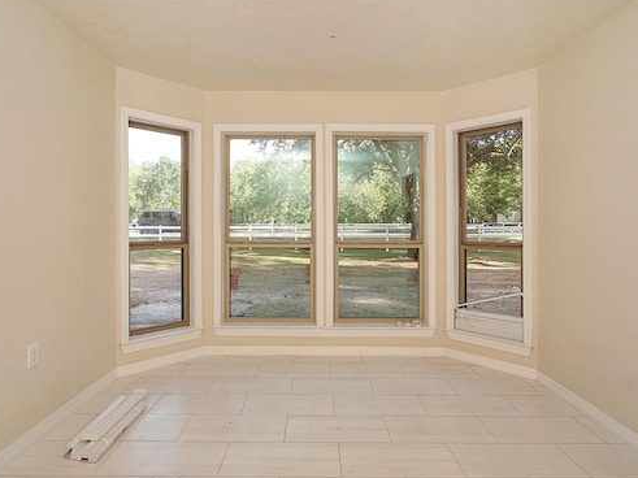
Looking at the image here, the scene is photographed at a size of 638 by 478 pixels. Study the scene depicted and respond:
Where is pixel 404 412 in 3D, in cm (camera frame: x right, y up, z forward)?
(57, -115, 308)

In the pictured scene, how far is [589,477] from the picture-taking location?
2300 millimetres

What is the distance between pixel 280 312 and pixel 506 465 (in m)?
2.57

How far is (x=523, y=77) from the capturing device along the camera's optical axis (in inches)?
150

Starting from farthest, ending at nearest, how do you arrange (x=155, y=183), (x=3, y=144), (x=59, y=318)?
(x=155, y=183) → (x=59, y=318) → (x=3, y=144)

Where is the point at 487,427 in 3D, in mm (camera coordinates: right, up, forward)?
(1032, -1156, 2849)

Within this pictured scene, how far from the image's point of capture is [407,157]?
4.50 meters

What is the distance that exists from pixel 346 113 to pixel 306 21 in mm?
1510

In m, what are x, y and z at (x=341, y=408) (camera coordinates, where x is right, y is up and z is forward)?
(0.15, -1.14, 3.13)

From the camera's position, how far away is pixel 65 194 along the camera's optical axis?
304cm

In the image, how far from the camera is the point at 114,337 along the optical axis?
3743mm

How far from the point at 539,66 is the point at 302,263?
2.62 m

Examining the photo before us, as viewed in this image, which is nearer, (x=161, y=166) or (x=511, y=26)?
(x=511, y=26)

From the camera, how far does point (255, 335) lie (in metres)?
4.42

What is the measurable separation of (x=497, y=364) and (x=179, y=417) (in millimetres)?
2650

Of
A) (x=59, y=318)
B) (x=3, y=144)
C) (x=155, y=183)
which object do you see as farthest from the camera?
(x=155, y=183)

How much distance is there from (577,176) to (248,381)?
2.84 m

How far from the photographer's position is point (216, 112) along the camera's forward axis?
436 cm

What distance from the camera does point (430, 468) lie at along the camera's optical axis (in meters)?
2.36

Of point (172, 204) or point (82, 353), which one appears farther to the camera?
point (172, 204)

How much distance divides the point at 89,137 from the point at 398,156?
8.78 feet

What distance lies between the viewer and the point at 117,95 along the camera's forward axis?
3.72m

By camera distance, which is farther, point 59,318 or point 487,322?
point 487,322
